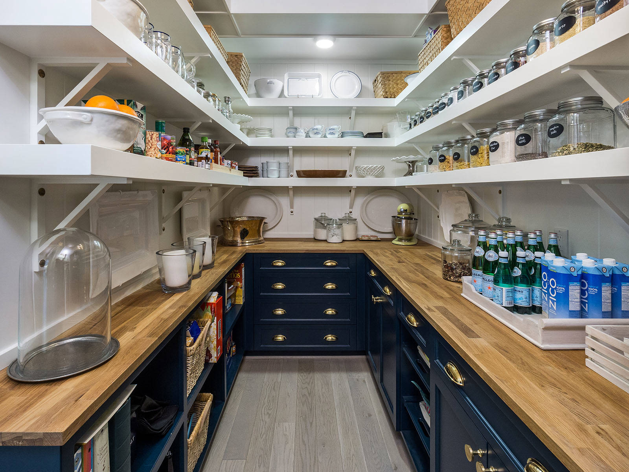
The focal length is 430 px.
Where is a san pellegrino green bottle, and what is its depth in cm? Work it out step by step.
Location: (490, 266)
Edges: (487, 297), (493, 231)
Size in pixels = sqrt((493 - 487)^2 + (297 - 231)^2) = 66 px
Real size ≈ 24.2 cm
Distance from the camera = focal length * real size / size in pixels = 430 * 24.2 / 66 = 157.7 cm
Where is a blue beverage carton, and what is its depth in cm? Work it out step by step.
Location: (562, 288)
Edges: (560, 257), (565, 317)
Size in pixels = sqrt((565 - 560)^2 + (317 - 257)^2) = 60 px
Real size ≈ 17.3 cm
Distance from the camera = focal length * real size / size in pixels = 430 * 17.3 / 60 = 124.0 cm
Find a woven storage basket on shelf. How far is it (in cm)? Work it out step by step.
Location: (195, 358)
Edges: (187, 394), (206, 323)
Size in pixels = sqrt((206 - 187)^2 + (394 - 323)^2) = 73 px
Real size ≈ 30.3 cm
Distance from the camera = focal length * real size / size in pixels = 430 * 30.3 / 73 = 178.5 cm
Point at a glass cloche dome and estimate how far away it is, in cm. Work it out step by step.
Location: (63, 307)
Edges: (52, 379), (75, 228)
Size in pixels = sqrt((75 - 52)^2 + (379 - 228)^2) = 153 px
Real size ≈ 44.4 cm
Distance from the camera = focal length * real size / size in pixels = 430 * 44.4 / 153 = 124.8 cm
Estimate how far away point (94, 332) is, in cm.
131.3
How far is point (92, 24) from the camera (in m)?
1.071
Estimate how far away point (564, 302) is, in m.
1.235
